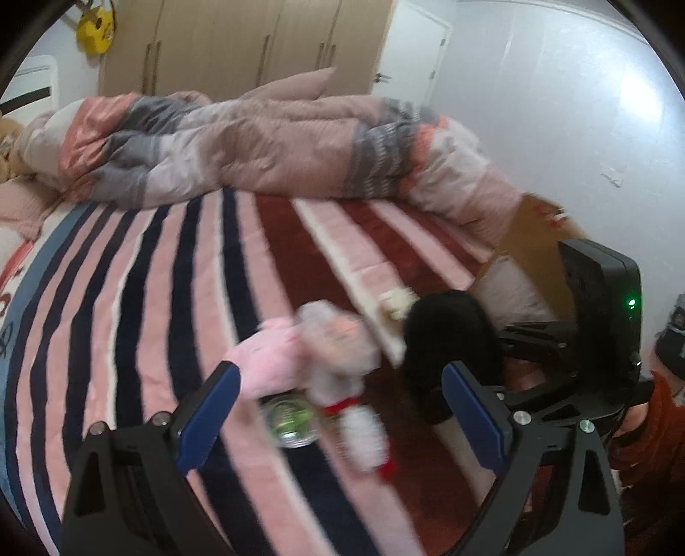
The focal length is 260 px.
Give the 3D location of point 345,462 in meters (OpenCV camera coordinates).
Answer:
(0.004, 0.139, 0.178)

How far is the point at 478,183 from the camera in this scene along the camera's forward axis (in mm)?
431

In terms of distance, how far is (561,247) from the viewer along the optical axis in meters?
0.15

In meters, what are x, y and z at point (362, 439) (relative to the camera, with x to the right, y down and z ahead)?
(0.015, 0.107, 0.165)

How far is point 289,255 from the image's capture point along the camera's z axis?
0.35 m

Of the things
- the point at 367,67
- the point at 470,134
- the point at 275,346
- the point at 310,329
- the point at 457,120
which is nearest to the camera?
the point at 310,329

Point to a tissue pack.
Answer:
(338,330)

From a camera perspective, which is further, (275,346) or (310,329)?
(275,346)

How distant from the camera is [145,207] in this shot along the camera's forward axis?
38.7 centimetres

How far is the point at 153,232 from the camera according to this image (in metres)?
0.34

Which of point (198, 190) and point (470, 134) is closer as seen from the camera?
point (198, 190)

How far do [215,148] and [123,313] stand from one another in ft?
1.27

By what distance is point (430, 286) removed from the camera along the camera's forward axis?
1.150 ft

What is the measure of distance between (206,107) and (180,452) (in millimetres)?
688

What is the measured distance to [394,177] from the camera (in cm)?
52.9

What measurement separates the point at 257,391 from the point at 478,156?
56.3 centimetres

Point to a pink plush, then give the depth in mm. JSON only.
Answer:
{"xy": [273, 359], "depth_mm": 182}

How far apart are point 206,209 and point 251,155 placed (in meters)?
0.16

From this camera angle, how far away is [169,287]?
0.27 metres
